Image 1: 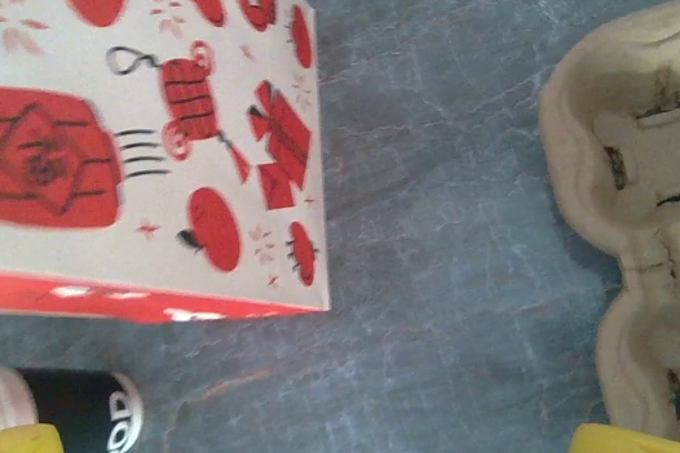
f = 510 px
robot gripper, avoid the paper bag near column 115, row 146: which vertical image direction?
Down.
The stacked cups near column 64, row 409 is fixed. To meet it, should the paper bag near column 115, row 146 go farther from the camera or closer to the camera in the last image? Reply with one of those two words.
Farther.
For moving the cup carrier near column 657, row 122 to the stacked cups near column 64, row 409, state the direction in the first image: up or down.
Down.
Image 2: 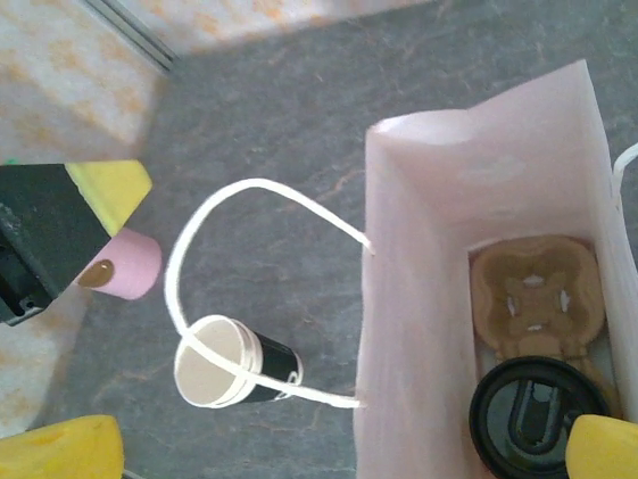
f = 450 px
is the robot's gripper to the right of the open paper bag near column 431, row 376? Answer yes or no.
No.
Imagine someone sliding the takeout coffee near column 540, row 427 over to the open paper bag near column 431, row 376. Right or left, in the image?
Left.
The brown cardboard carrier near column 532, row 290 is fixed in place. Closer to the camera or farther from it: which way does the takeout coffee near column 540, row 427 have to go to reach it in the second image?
Farther.
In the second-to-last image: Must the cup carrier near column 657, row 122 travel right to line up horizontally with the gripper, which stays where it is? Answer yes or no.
No.
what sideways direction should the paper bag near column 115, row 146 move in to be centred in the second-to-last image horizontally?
Right.
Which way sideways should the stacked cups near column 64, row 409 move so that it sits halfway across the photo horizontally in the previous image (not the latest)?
Right.
